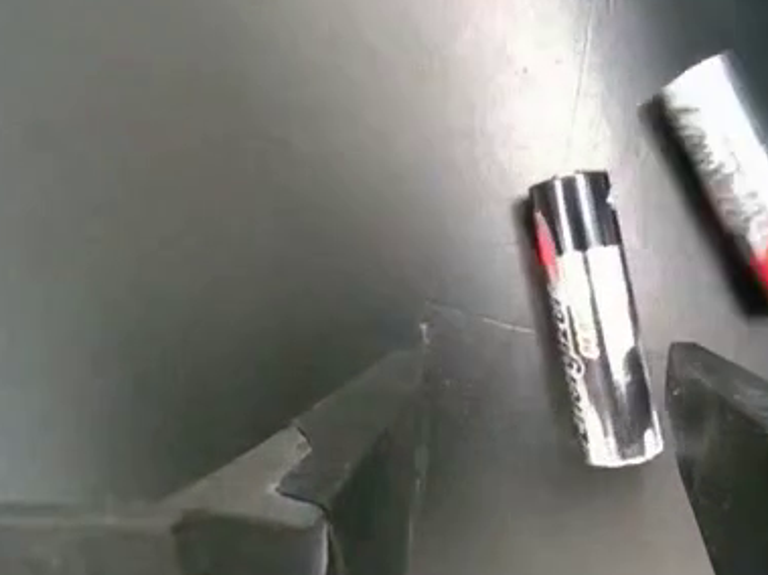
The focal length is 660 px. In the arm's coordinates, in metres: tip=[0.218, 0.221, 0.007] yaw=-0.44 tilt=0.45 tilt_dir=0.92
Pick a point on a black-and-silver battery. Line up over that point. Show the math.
Black-and-silver battery: pixel (576, 217)
Going straight down, the gripper lands at: (524, 363)
Gap right in the image ≈ 0.006 m
Gap up in the image ≈ 0.026 m
Image right, in the arm's axes = (cos(yaw), sin(yaw)) = (cos(-0.44), sin(-0.44)) = (0.905, -0.426)
Image up, in the arm's axes = (-sin(yaw), cos(yaw)) = (0.426, 0.905)
Move = gap right × image right + gap up × image up = 0.006 × (0.905, -0.426) + 0.026 × (0.426, 0.905) = (0.017, 0.021) m
New position = tip + move = (0.218, 0.221) + (0.017, 0.021) = (0.235, 0.242) m
Length of the move = √(0.017² + 0.021²) = 0.027 m
Lined up to begin with (within 0.02 m)? 0.027 ≥ 0.02, so no
